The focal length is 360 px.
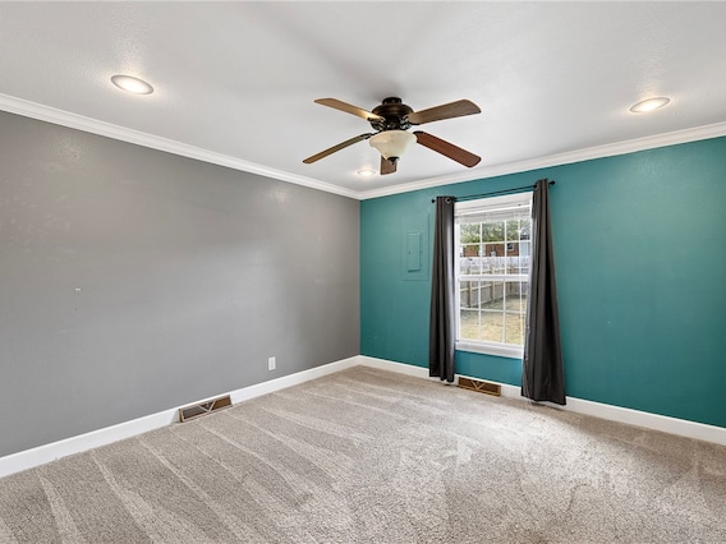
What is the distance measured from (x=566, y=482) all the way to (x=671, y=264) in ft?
6.44

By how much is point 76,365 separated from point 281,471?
1.71 metres

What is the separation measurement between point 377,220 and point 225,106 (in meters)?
2.75

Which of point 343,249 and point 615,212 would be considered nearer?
point 615,212

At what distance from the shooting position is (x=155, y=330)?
10.1 ft

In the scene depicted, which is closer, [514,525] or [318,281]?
[514,525]

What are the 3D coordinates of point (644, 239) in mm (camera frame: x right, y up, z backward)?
(2379, 274, -3027)

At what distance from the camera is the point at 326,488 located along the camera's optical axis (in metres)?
2.20

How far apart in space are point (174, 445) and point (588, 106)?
3834 mm

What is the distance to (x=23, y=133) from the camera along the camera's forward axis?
2.45 meters

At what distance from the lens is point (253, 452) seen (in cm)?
264

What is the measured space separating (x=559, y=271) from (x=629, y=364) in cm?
98

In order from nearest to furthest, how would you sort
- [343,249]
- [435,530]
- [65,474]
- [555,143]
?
1. [435,530]
2. [65,474]
3. [555,143]
4. [343,249]

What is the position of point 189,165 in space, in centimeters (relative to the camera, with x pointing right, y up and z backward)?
(-158, 97, -332)

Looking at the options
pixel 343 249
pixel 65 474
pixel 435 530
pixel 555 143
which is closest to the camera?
pixel 435 530

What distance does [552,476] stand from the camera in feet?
7.54

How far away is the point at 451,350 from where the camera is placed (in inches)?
162

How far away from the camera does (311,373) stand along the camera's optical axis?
14.3 feet

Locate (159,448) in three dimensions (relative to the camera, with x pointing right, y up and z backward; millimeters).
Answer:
(-1516, -1318, -2708)

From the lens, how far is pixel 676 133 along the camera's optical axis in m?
2.83

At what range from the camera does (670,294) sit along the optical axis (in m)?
2.92

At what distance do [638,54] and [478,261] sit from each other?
2.54 meters
